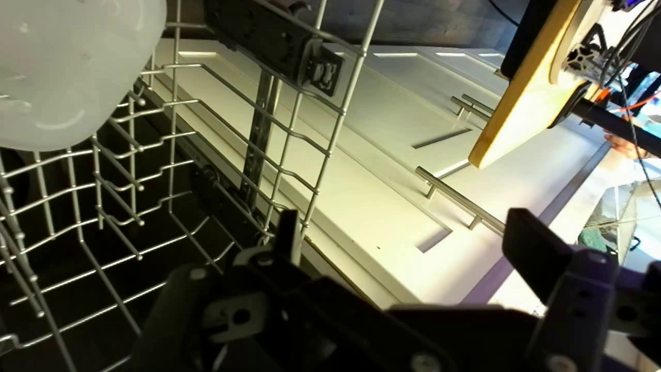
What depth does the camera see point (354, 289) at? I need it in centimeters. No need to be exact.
42
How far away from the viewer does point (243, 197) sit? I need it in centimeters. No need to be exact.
43
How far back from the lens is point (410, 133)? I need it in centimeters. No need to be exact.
78
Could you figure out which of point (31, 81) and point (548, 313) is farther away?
point (31, 81)
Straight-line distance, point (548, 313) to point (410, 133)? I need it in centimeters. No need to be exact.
71
